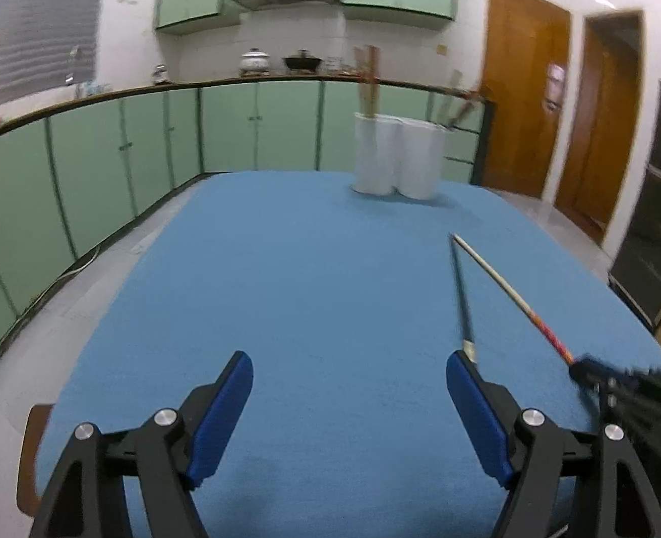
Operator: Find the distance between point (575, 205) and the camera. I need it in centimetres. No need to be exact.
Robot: approximately 229 cm
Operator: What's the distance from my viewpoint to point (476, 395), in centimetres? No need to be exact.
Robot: approximately 8 cm
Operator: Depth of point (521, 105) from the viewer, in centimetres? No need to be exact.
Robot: approximately 206 cm
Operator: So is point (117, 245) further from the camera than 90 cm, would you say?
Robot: yes
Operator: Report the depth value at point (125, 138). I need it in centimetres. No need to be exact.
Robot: approximately 127 cm
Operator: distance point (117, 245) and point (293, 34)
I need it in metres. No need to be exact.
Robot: approximately 2.10 m
